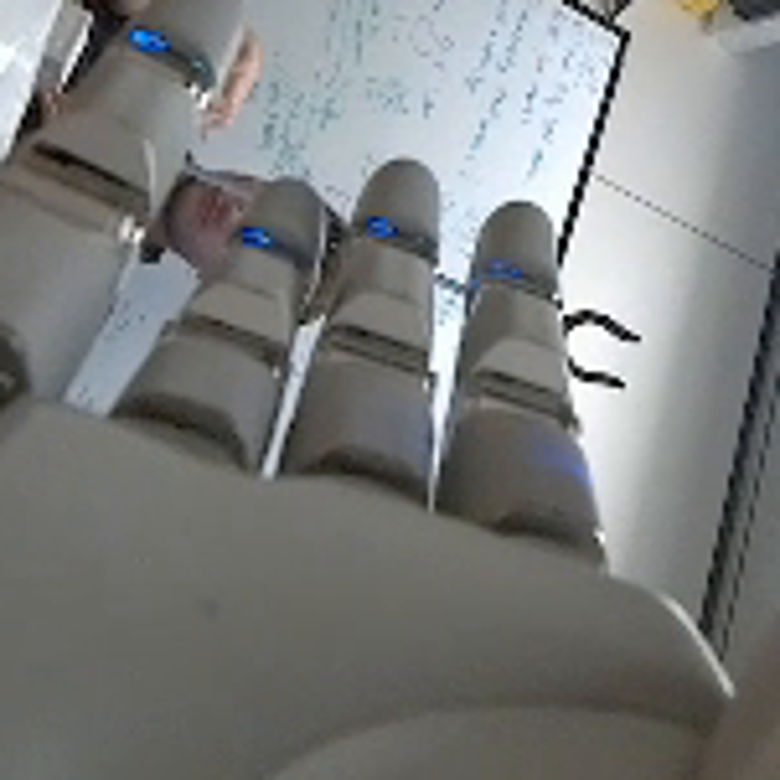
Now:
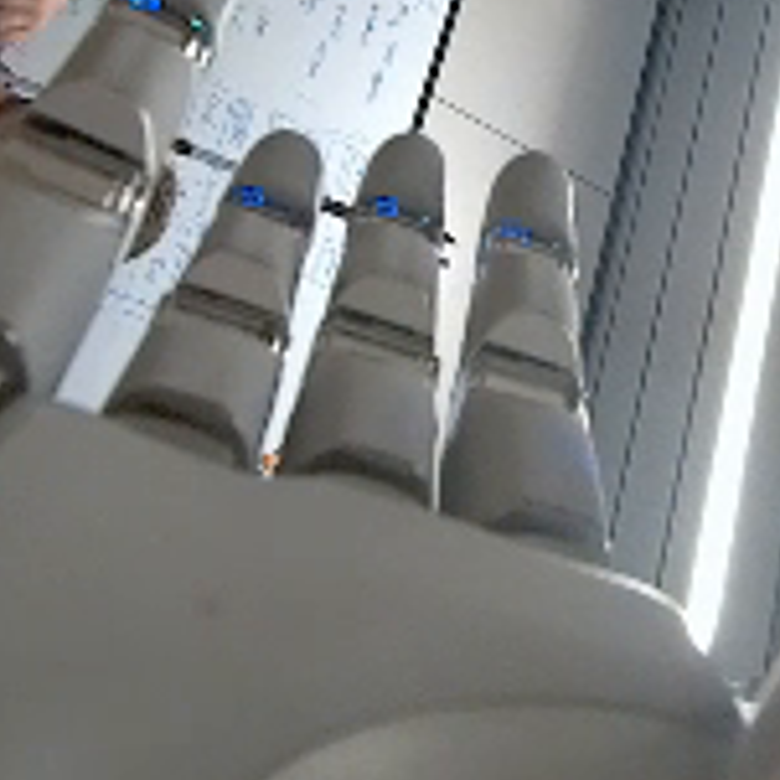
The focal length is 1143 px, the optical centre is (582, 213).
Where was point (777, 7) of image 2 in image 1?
out of view
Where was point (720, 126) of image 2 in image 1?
out of view
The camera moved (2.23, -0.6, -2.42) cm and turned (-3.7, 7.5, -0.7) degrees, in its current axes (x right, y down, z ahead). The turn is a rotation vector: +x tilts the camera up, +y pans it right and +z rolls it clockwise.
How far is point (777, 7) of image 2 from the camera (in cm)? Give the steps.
Match in image 1: out of view, so can't triangulate
Depth ~ 272.3 cm
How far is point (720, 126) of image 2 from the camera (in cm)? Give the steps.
Match in image 1: out of view, so can't triangulate
Depth ~ 271.3 cm
